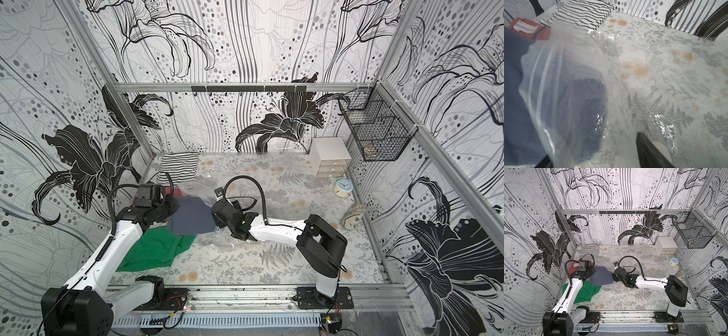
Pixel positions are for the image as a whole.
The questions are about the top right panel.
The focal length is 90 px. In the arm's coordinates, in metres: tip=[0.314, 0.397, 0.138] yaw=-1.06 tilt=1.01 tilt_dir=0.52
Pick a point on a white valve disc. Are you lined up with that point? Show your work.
White valve disc: at (660, 146)
Spot straight below the gripper: (605, 141)
Gap right in the image ≈ 0.113 m
Gap up in the image ≈ -0.008 m
Image right, in the arm's axes = (cos(yaw), sin(yaw)) = (cos(-1.06), sin(-1.06)) = (0.489, -0.872)
Image up, in the arm's axes = (-sin(yaw), cos(yaw)) = (0.872, 0.489)
Move = gap right × image right + gap up × image up = 0.113 × (0.489, -0.872) + (-0.008) × (0.872, 0.489) = (0.048, -0.102) m
Goal = tip + move = (0.314, 0.397) + (0.048, -0.102) = (0.362, 0.295) m
Distance to move = √(0.048² + (-0.102)²) = 0.113 m
Lined up (within 0.02 m)? 0.113 ≥ 0.02, so no
